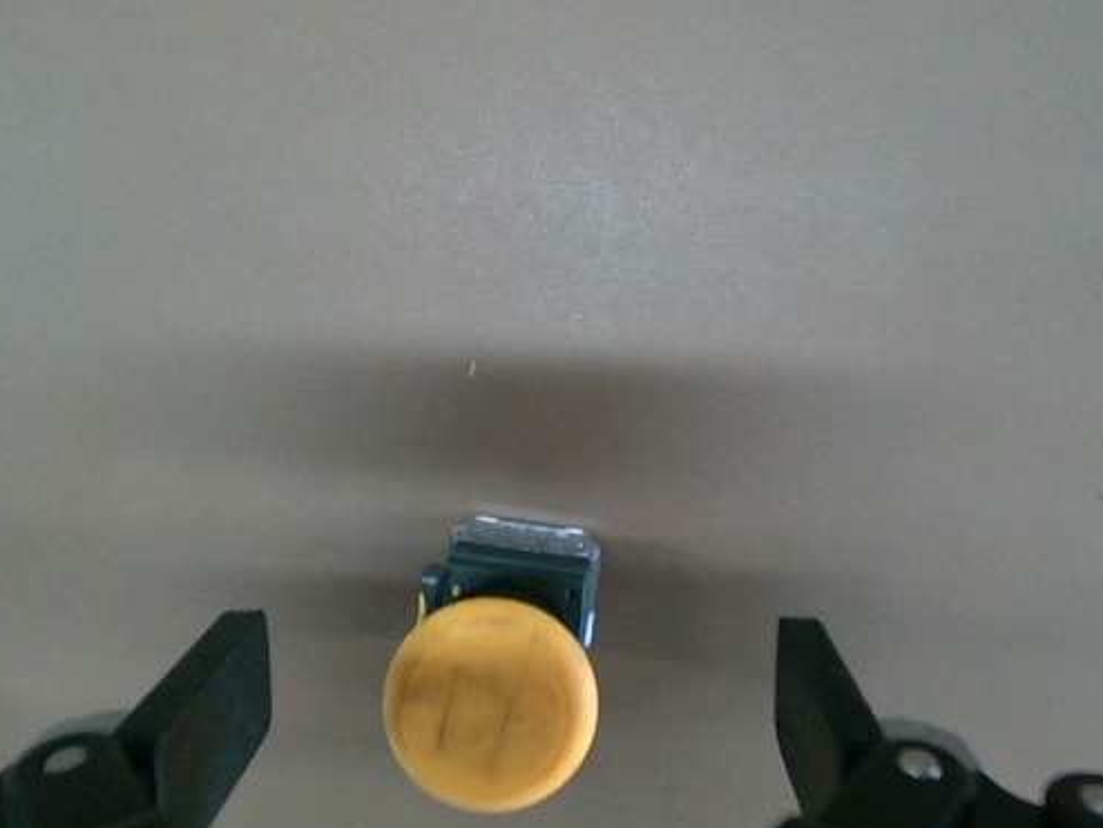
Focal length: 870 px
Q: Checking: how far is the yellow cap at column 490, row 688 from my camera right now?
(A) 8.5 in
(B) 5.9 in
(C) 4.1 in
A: B
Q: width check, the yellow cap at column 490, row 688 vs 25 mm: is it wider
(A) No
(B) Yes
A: B
